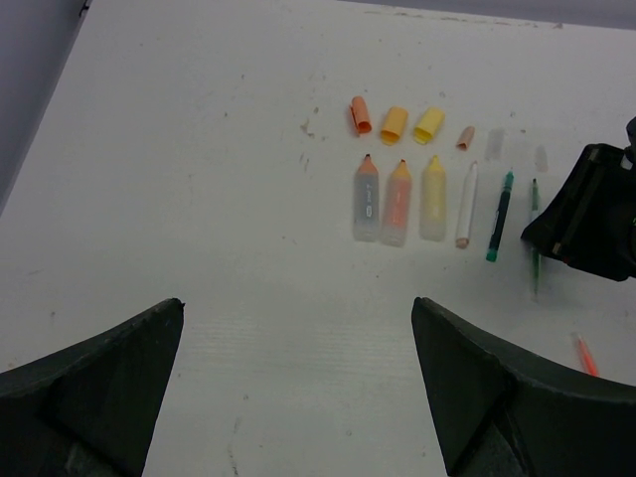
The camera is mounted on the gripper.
Operator: If the thin orange pen seen at column 586, row 358 were moved halfway toward the white pen seen at column 464, row 221, would it then be left of the white pen seen at column 464, row 221 in the camera's view?
Robot: No.
Operator: To approach the dark green pen seen at column 504, row 199, should a gripper at the image's centre head right or left in the picture?
Robot: Right.
Operator: If the camera panned left, would the white pen seen at column 464, row 221's distance from the centre of the view grow?
Robot: Yes.
Operator: Is the gripper's horizontal pixel coordinate smaller or larger than the dark green pen seen at column 504, row 199's, when x is measured from the right edge of the camera image?
Robot: Larger.
Operator: Cropping in from just one edge, from which edge, top or bottom, would the thin orange pen seen at column 586, row 358 survive longer than the white pen seen at column 464, row 221?
Robot: Top.
